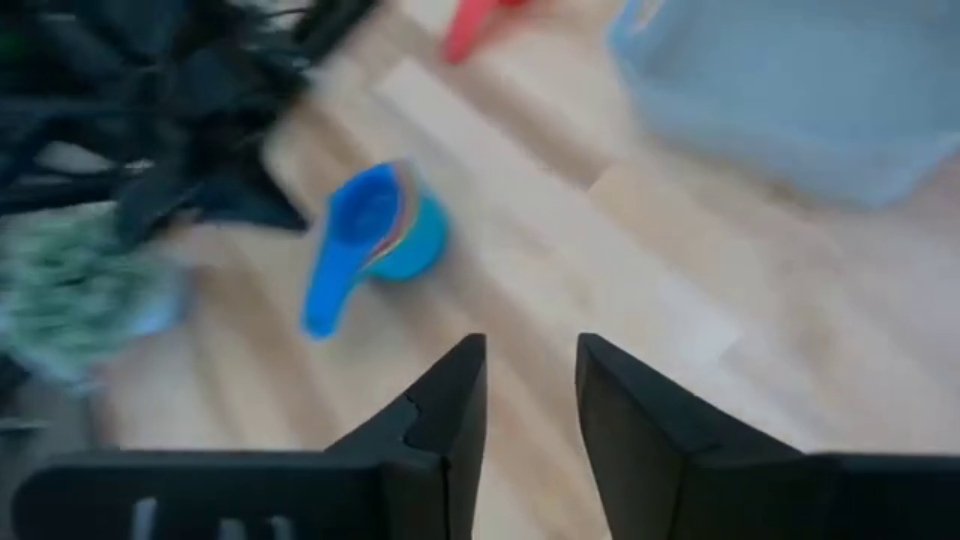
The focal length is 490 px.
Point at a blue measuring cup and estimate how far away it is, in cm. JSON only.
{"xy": [384, 237], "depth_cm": 35.4}
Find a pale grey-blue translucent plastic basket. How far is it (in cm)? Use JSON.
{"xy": [804, 87], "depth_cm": 32.9}
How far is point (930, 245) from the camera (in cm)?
27.4
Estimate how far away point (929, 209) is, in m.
0.28
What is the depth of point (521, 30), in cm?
45.9
